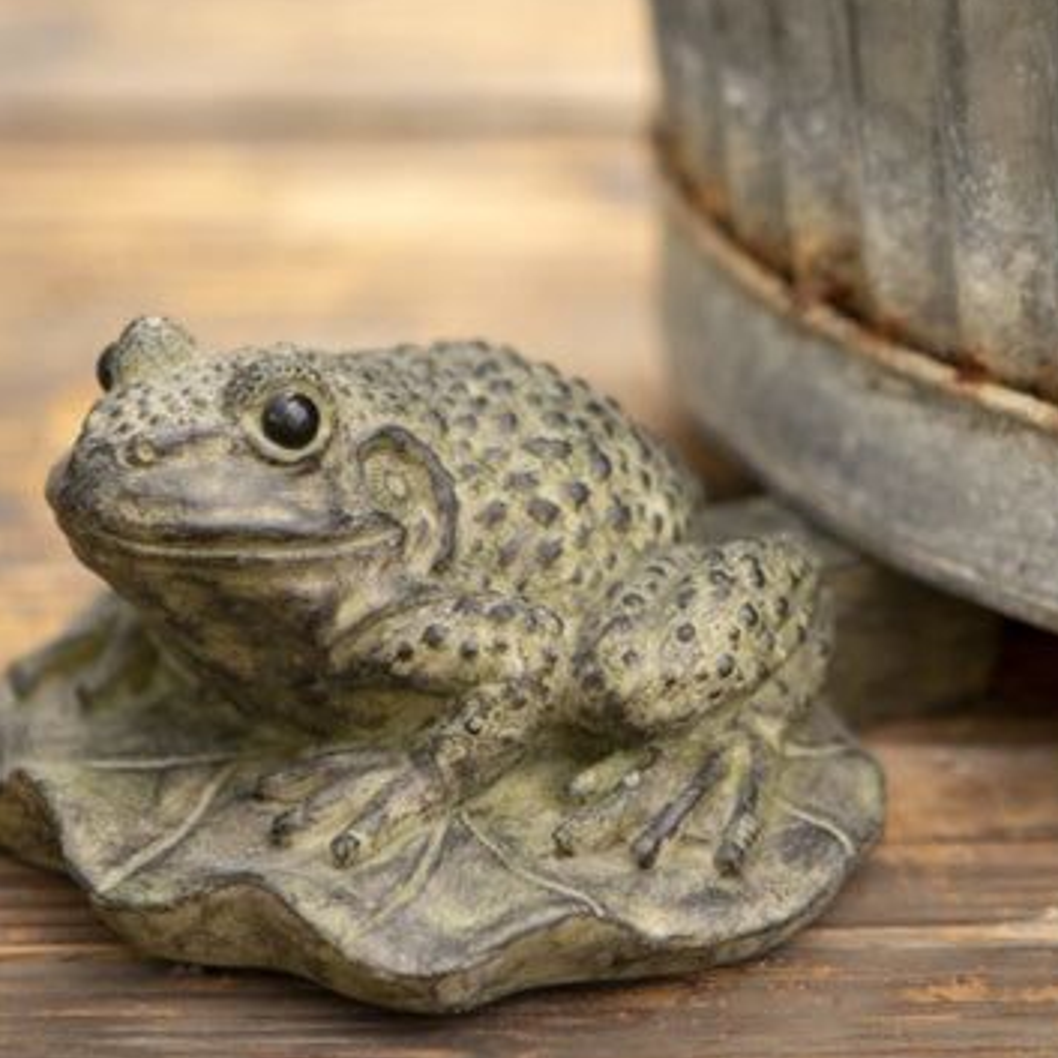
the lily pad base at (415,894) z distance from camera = 23.7 inches.
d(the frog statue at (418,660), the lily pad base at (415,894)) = 1.4 inches.
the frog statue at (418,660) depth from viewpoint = 24.1 inches.
